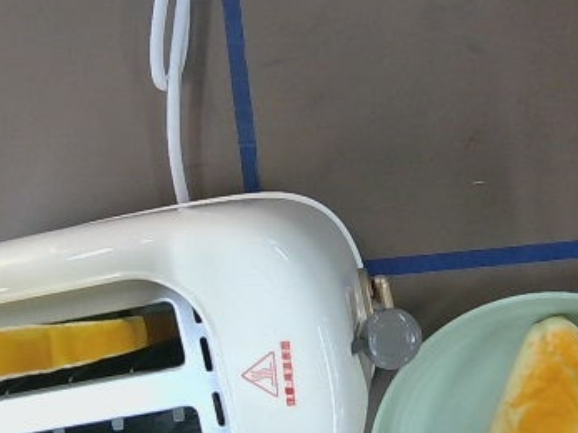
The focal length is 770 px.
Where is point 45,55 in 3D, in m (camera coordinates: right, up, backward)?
(-0.139, 0.091, -0.457)

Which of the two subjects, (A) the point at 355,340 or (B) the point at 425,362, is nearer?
(A) the point at 355,340

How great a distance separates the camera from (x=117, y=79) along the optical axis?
0.452m

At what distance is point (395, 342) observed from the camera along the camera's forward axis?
0.985 feet

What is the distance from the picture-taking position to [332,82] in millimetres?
437

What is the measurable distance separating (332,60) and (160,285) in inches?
7.79

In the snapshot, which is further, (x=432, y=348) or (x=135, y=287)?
(x=432, y=348)

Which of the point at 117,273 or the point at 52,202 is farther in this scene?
the point at 52,202

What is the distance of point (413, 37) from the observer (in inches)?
16.93

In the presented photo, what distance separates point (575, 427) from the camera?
381mm

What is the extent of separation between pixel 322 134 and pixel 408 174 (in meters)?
0.053

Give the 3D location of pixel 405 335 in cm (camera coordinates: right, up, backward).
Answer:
(4.6, -4.7, -30.0)

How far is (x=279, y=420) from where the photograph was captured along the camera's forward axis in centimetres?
28.4

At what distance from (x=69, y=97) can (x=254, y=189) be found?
0.390 ft

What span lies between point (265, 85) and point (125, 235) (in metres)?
0.177

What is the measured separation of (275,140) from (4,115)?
160 mm

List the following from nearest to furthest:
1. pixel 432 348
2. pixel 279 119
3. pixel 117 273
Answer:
pixel 117 273, pixel 432 348, pixel 279 119

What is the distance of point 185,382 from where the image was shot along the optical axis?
293 millimetres

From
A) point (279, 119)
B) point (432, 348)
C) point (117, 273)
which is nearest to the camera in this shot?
point (117, 273)

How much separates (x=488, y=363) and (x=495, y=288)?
0.042 metres

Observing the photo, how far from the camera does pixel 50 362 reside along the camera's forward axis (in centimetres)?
24.5

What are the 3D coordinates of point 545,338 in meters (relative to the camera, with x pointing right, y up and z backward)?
(0.134, -0.064, -0.399)

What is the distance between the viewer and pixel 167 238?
0.942ft
